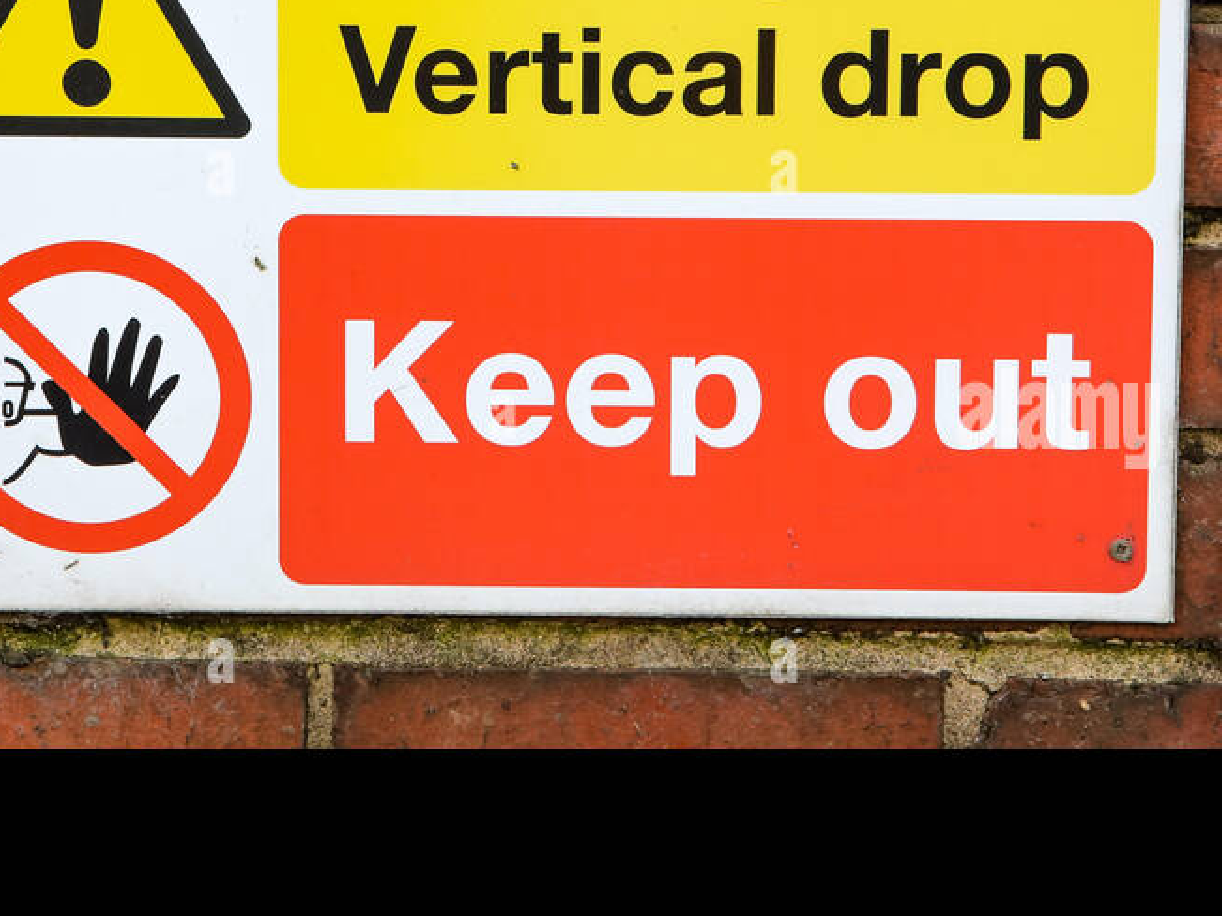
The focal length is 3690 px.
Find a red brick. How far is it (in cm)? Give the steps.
Position in the image: (629, 712)
Endpoints: (336, 706), (943, 712)
Size in pixels = √((943 - 336)² + (712 - 706)²) = 607 px
Real size ≈ 21.5 cm
Distance from the camera = focal length · real size / size in pixels = 3690 · 21.5 / 607 = 130.7 cm
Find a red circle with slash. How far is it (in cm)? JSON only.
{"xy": [89, 395], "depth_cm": 129.8}
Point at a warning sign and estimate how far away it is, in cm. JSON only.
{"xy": [543, 196], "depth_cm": 127.9}
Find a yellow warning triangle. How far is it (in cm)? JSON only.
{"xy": [87, 38], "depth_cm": 127.4}
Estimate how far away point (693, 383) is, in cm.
128.9
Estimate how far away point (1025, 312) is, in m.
1.281
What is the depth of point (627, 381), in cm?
128.8
